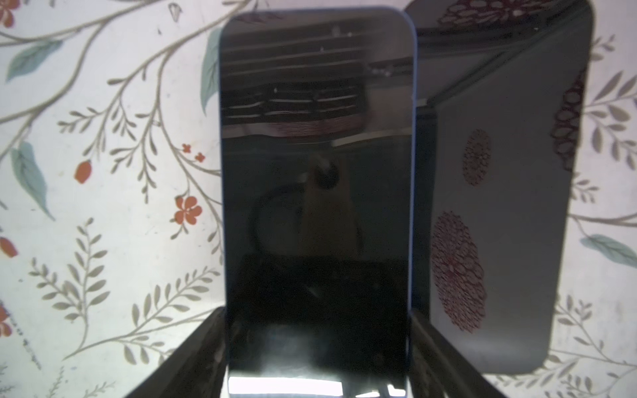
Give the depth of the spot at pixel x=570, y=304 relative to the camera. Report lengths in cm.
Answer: 10.7
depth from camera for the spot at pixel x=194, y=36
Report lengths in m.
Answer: 0.094
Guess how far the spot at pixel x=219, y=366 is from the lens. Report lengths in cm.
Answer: 8.5
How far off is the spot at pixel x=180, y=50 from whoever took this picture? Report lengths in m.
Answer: 0.095
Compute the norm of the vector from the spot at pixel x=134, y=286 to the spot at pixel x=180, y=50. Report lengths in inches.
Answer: 4.0
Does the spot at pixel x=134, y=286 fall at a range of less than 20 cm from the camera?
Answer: Yep
